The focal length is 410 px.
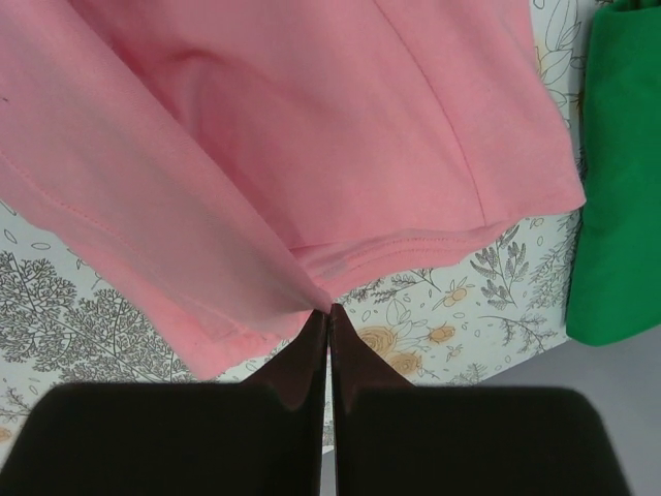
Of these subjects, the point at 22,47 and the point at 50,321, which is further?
the point at 50,321

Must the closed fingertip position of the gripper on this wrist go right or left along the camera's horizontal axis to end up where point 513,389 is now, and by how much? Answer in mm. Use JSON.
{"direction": "right", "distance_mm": 16}

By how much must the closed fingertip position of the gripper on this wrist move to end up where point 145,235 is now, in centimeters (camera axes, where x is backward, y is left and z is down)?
(-2.2, 7.7, -2.7)

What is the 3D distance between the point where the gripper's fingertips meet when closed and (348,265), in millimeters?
84

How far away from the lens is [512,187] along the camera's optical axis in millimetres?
209

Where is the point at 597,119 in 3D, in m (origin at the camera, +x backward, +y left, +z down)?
(-0.195, -0.130, -0.065)

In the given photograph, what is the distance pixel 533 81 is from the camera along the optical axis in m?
0.176

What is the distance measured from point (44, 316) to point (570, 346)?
0.396 meters

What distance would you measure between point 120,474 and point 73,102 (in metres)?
0.145

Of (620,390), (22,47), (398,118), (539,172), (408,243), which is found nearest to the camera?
(22,47)

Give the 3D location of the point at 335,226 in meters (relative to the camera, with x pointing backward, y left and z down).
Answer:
(-0.209, -0.002, -0.013)

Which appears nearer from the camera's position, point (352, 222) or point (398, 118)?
point (398, 118)

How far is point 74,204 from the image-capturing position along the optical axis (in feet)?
0.555

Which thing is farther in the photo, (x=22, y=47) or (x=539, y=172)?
(x=539, y=172)

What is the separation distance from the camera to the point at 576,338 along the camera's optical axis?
308 millimetres

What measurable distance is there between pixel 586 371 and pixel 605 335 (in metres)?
0.069

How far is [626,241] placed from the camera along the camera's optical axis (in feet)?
0.772

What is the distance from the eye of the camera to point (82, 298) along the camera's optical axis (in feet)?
0.689

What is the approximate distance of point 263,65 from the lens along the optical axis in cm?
15.6

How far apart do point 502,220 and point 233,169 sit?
146mm

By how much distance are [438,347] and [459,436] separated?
28.9 centimetres

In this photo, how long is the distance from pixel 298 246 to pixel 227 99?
0.080m

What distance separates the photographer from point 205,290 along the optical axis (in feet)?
0.616

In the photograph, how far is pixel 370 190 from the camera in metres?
0.203

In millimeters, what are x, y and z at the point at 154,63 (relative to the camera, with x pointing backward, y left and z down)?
(-149, 65, -70)

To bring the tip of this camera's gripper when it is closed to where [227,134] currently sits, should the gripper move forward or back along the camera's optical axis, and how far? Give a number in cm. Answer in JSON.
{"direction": "forward", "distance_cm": 2.5}

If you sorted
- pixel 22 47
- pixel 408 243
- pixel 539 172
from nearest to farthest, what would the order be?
pixel 22 47
pixel 539 172
pixel 408 243
